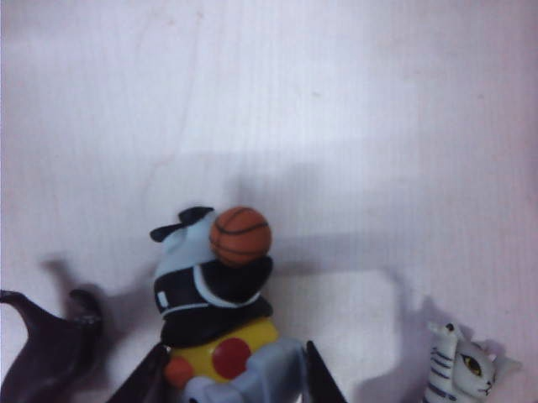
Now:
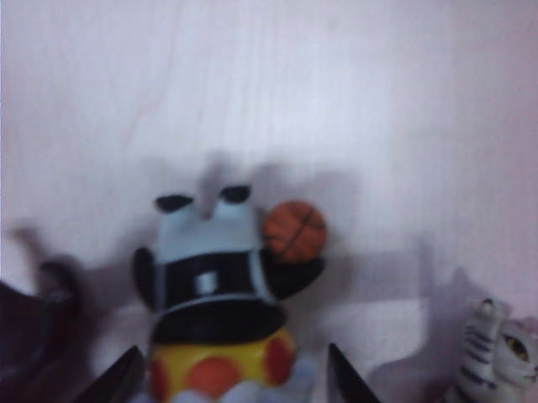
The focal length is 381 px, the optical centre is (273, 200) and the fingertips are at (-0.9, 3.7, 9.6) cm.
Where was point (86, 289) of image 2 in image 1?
[109, 313]
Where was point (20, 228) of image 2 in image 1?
[52, 261]
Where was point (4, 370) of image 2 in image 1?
[43, 380]
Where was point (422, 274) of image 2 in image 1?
[395, 301]
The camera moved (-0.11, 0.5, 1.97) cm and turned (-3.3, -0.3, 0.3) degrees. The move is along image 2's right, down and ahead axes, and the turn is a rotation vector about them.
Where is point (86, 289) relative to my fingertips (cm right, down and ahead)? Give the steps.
Match in image 1: (109, 313)
Lens distortion: small
Corrected for the turn = (109, 313) rotated by (3.3, 0.3, -0.3) degrees = (114, 290)
Shift in x = 114 − 86 = 28 px
Pixels from centre = 114 − 273 = -159 px
Depth = (focal length × move right − pixels from centre × move ahead) / shift = (381 × (-0.11) − (-159) × 1.97) / 28 = (-41.91 − (-313.23)) / 28 = 271.32 / 28 = 9.7 cm
Right of the camera = (x − centre x) × depth / focal length = (86 − 273) × 9.7 / 381 = -4.8 cm
Down from the camera = (y − centre y) × depth / focal length = (289 − 200) × 9.7 / 381 = 2.3 cm
From the fingertips = (right, down, depth) − fingertips = (-4.8, 2.3, 9.7) − (-0.9, 3.7, 9.6) = (-3.9, -1.4, 0.1) cm
Between the fingers? maybe
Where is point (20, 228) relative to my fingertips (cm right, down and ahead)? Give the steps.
Match in image 1: (52, 261)
Lens distortion: small
Corrected for the turn = (52, 261) rotated by (3.3, 0.3, -0.3) degrees = (57, 240)
Shift in x = 57 − 20 = 37 px
Pixels from centre = 57 − 273 = -216 px
Depth = (focal length × move right − pixels from centre × move ahead) / shift = (381 × (-0.11) − (-216) × 1.97) / 37 = (-41.91 − (-425.52)) / 37 = 383.61 / 37 = 10.4 cm
Right of the camera = (x − centre x) × depth / focal length = (20 − 273) × 10.4 / 381 = -6.9 cm
Down from the camera = (y − centre y) × depth / focal length = (228 − 200) × 10.4 / 381 = 0.8 cm
From the fingertips = (right, down, depth) − fingertips = (-6.9, 0.8, 10.4) − (-0.9, 3.7, 9.6) = (-6.0, -2.9, 0.8) cm
Between the fingers? no
